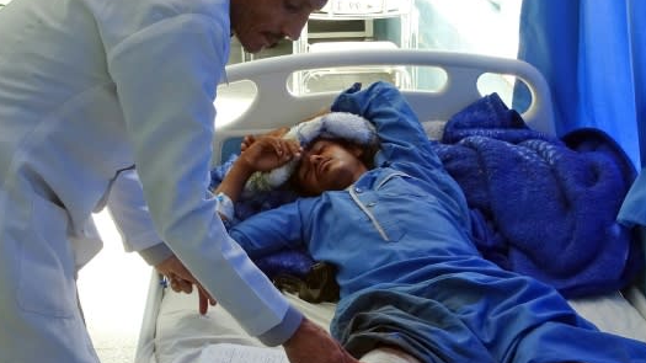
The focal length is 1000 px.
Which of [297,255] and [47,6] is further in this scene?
[297,255]

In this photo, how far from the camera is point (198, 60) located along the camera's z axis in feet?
3.80

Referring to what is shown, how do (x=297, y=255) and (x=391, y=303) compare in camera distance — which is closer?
(x=391, y=303)

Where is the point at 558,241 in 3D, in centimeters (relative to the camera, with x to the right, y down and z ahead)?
(50, 13, 212)

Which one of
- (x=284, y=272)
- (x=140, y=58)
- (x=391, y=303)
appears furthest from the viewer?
(x=284, y=272)

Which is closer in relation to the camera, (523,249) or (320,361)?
(320,361)

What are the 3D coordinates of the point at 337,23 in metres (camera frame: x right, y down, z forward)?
(0.09, -0.94, 5.95)

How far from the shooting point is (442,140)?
2.54 metres

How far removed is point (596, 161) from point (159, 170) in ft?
4.39

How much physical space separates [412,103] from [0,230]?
1.57 m

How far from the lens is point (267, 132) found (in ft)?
8.48

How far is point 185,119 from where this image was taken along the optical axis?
1.15 m

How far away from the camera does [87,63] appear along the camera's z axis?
1.24 m

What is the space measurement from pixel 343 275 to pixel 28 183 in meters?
0.88

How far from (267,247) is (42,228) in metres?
0.91

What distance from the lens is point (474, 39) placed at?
11.6 feet

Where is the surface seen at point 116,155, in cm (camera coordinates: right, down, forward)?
(-28, -3, 134)

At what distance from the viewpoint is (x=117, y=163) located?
1351 millimetres

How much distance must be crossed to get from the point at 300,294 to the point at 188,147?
3.28 feet

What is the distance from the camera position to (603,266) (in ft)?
6.73

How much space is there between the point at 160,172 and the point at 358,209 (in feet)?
3.27

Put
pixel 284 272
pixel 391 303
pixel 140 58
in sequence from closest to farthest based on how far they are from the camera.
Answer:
pixel 140 58 < pixel 391 303 < pixel 284 272

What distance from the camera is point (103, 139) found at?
1301 mm
